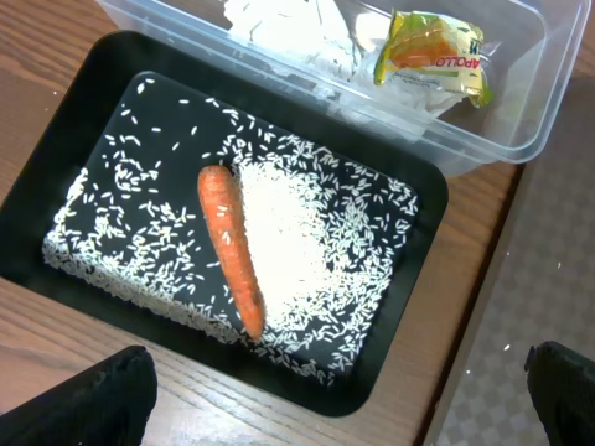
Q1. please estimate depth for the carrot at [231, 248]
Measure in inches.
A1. 11.4 inches

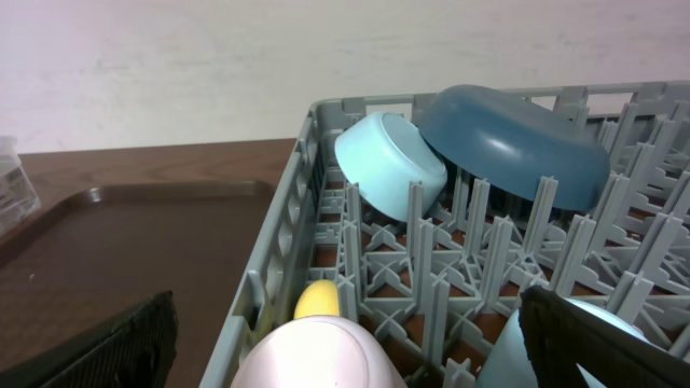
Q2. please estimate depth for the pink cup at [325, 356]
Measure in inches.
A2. 4.3 inches

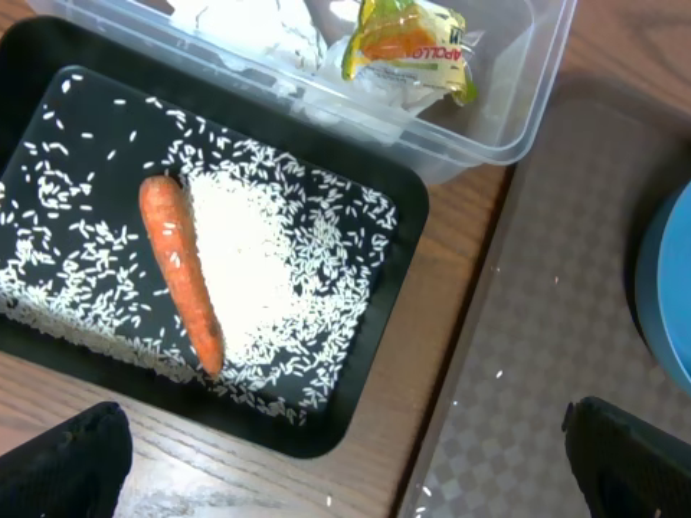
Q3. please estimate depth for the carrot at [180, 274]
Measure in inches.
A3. 11.2 inches

